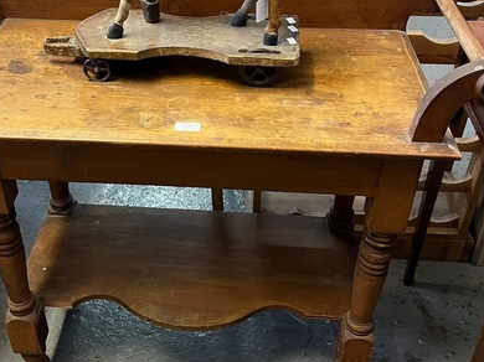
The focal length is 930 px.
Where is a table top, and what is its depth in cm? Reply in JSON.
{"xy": [197, 97], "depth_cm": 167.6}
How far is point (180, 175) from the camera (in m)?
1.65
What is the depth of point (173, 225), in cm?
212.9
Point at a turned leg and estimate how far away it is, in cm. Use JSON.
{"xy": [19, 295], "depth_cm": 185.5}
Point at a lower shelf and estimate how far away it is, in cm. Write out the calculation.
Pixel: (191, 264)
Edge pixels: (30, 257), (353, 272)
Span in pixels = √((353 - 30)² + (272 - 257)²) = 323 px
True span ≈ 70.5 cm
Depth = focal length · true span / span in pixels = 930 · 70.5 / 323 = 203.0 cm
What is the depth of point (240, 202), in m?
2.53
